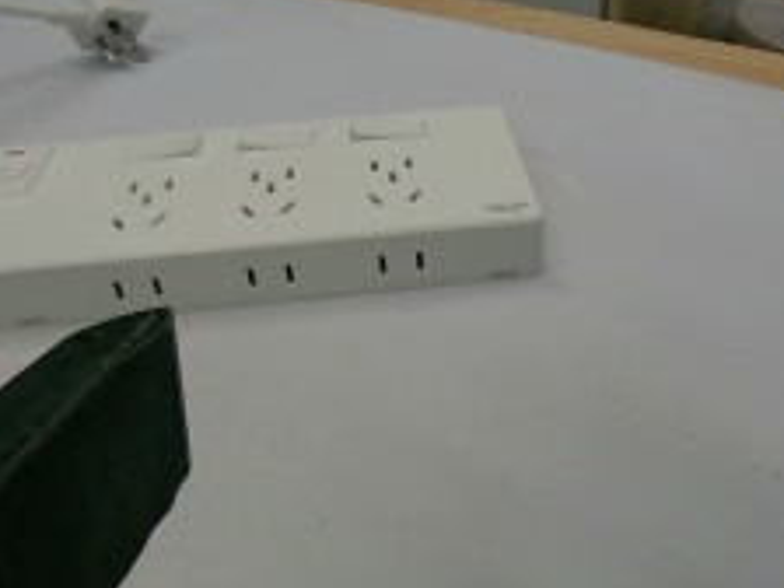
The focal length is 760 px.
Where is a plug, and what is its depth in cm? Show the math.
Position in the image: (110, 15)
Opposite edges: (61, 24), (145, 24)
Size in pixels = 145 - 61 = 84 px
Physical size: about 4.4 cm
Distance from the camera = focal length * physical size / size in pixels = 760 * 4.4 / 84 = 39.8 cm
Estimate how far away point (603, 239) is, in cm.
28.2
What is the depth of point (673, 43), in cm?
47.9
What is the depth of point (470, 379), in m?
0.228
